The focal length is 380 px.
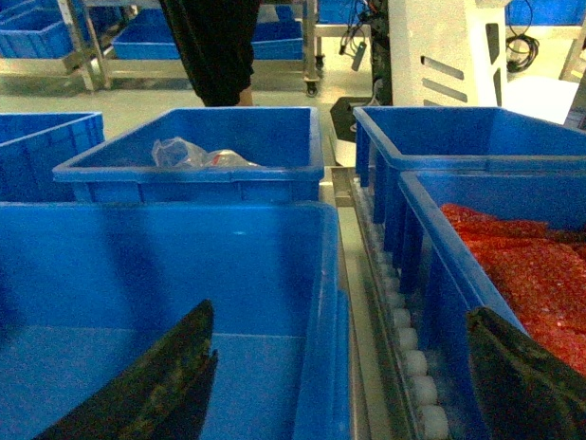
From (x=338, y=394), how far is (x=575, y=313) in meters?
0.269

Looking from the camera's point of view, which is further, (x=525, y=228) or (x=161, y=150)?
(x=161, y=150)

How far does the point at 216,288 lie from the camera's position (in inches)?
15.91

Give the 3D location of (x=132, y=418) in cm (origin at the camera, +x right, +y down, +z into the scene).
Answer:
(-2.7, 3.4, 6.4)

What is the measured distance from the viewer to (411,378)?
0.397m

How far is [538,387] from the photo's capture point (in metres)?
0.069

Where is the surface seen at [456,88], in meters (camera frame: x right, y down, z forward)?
(0.560, -0.450, 1.292)

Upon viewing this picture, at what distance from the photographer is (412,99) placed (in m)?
1.323

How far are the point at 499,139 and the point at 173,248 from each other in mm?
772

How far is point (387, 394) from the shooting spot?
36.9cm

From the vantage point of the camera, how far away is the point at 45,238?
0.399 m

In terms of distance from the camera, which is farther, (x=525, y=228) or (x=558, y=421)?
(x=525, y=228)

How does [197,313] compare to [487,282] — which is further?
[487,282]

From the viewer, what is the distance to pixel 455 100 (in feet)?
4.292

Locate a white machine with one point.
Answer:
(448, 48)

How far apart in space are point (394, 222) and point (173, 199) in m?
0.301

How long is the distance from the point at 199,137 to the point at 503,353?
926 mm

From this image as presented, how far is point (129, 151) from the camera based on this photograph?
2.218 ft
